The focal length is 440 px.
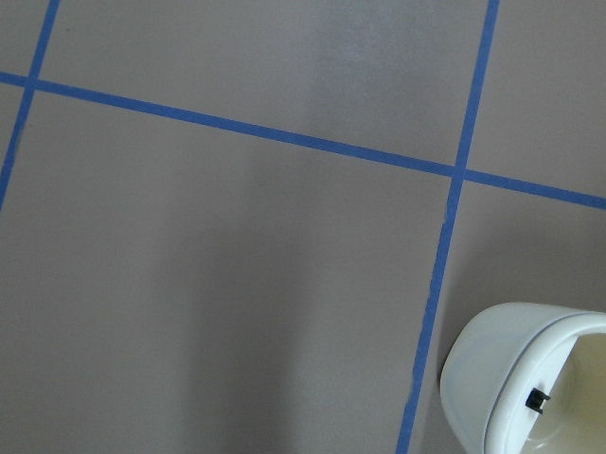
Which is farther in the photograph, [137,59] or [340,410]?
[137,59]

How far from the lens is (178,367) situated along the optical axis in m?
0.39

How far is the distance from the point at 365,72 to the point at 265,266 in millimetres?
198

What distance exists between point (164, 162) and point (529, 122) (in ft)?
1.08

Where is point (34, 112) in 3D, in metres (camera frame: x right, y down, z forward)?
(-0.251, -0.106, 0.406)

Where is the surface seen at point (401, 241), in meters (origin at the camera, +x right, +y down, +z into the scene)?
(0.085, 0.014, 0.387)

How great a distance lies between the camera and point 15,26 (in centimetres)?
41.3

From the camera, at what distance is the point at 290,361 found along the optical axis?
38.2 centimetres

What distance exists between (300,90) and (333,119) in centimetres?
4.1

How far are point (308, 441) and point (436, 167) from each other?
26.4 centimetres

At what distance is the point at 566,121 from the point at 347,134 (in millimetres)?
196

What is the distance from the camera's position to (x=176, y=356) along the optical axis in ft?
1.26

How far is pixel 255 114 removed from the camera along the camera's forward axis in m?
0.40

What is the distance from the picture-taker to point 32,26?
0.41m

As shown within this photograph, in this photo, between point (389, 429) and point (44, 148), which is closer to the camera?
point (389, 429)

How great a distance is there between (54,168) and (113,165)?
55 millimetres

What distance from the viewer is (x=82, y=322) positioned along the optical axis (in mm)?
390

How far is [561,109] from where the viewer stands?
39.1cm

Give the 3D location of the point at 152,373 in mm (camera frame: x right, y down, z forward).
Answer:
(-133, 130, 385)

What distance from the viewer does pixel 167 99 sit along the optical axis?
0.40 metres
